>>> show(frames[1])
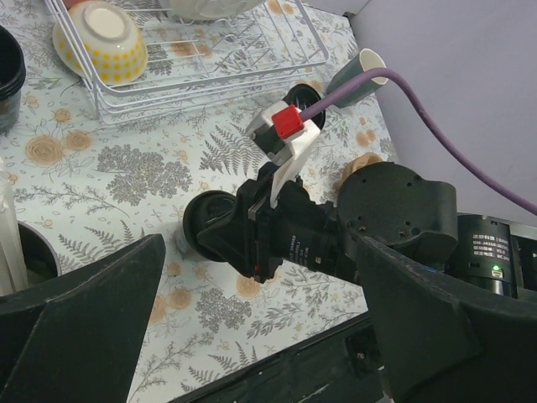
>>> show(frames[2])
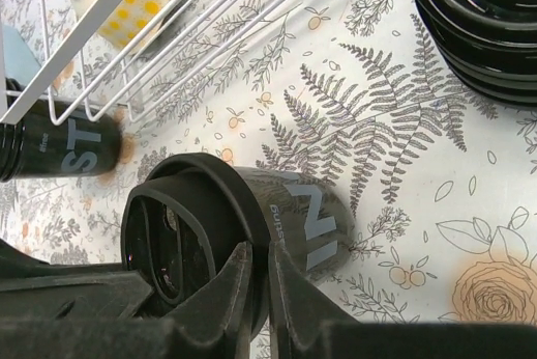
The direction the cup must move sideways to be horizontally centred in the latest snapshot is right.
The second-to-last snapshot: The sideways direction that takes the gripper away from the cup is right.
